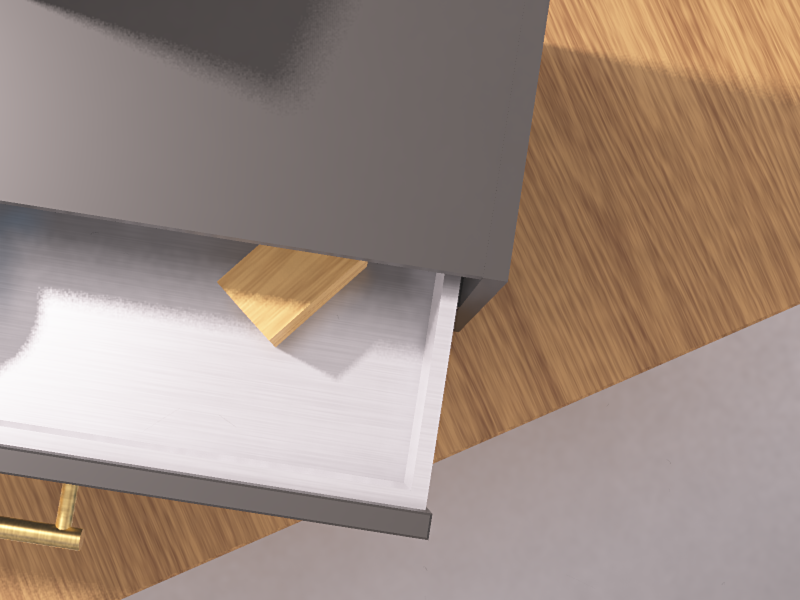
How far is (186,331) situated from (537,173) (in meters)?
0.297

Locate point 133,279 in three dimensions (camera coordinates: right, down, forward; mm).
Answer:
(-146, -11, 797)

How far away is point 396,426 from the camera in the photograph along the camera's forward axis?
2.604 ft

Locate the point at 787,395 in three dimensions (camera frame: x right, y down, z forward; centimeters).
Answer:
(42.5, 10.5, 159.8)

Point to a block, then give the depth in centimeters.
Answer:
(286, 286), 74.1 centimeters

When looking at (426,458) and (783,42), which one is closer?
(426,458)

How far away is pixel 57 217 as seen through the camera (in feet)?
2.622

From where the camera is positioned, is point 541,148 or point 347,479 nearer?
point 347,479

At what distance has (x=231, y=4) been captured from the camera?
0.660 meters

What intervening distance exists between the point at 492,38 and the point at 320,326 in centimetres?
20.9

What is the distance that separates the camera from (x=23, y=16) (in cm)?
65.6

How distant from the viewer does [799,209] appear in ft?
3.222

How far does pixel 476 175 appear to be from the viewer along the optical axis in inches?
25.81

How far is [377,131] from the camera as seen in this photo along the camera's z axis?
656 millimetres

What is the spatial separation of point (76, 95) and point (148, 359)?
7.36 inches

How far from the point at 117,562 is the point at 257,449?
210 mm

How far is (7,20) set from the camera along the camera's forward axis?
656 millimetres

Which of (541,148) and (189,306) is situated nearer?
(189,306)
